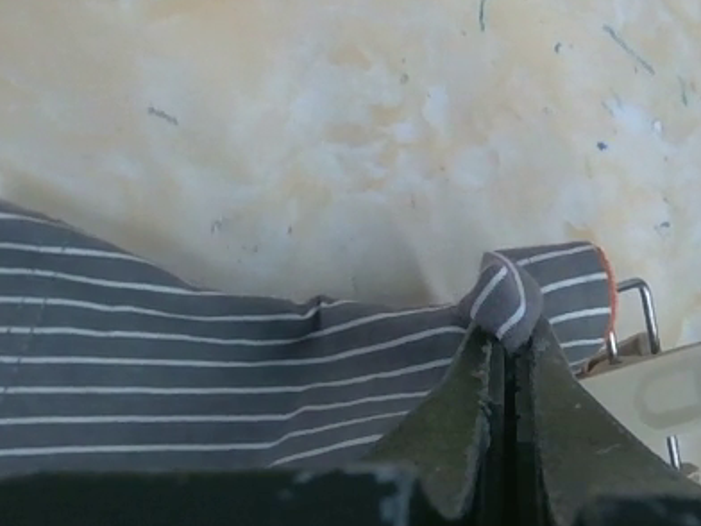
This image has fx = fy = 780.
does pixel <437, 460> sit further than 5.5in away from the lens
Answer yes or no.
No.

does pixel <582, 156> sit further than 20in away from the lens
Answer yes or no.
No.

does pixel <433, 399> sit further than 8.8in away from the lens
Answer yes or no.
No.

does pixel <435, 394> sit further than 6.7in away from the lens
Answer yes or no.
No.

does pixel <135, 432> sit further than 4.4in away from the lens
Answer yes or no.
Yes.

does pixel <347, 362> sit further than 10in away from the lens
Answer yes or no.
No.

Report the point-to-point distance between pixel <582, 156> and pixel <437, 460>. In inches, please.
About 7.0in.

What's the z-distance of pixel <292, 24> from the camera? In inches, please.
About 8.6in.

